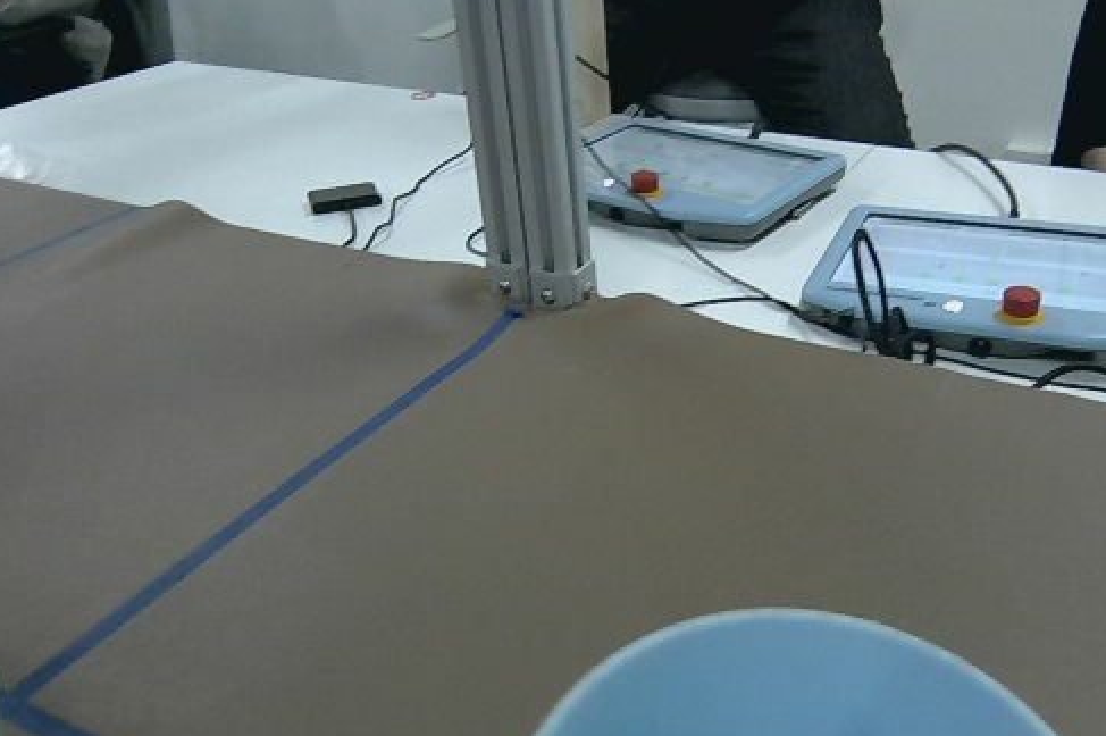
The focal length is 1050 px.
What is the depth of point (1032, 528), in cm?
46.9
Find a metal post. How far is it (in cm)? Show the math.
Location: (523, 92)
Endpoints: (469, 99), (576, 90)
Span in pixels = sqrt((576 - 469)^2 + (99 - 90)^2) = 107 px
Actual span: about 6.4 cm
Distance from the camera = focal length * actual span / span in pixels = 1050 * 6.4 / 107 = 62.8 cm
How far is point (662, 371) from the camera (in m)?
0.598
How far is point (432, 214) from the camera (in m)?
1.113
